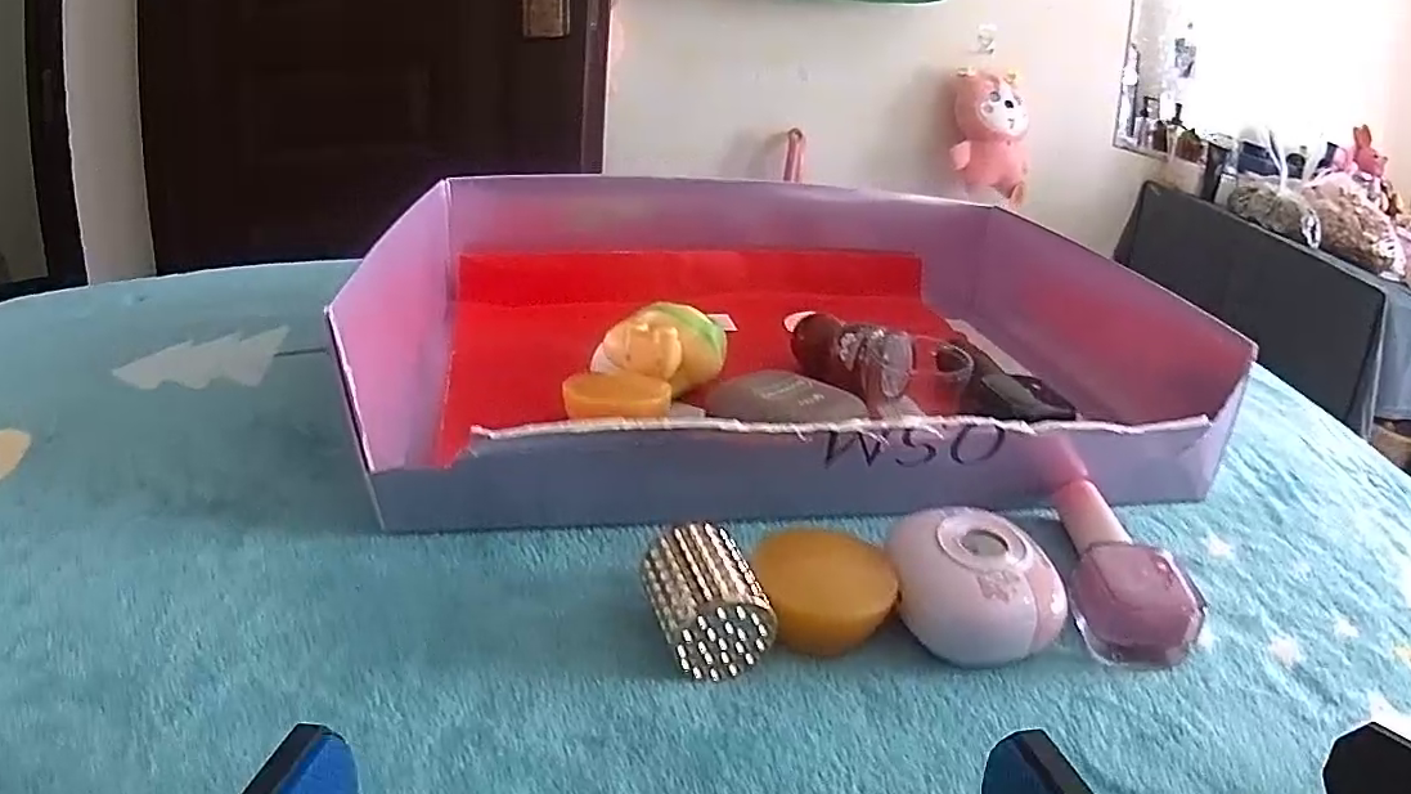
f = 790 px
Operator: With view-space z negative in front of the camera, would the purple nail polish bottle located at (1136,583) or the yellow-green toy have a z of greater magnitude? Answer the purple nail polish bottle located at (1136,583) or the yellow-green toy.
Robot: The yellow-green toy
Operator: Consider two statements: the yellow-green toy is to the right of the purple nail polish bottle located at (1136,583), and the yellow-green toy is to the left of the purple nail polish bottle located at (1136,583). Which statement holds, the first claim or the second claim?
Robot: The second claim
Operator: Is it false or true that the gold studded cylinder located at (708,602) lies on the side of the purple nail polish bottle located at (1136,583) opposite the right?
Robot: True
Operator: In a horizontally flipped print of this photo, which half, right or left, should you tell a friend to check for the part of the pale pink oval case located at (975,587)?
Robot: Left
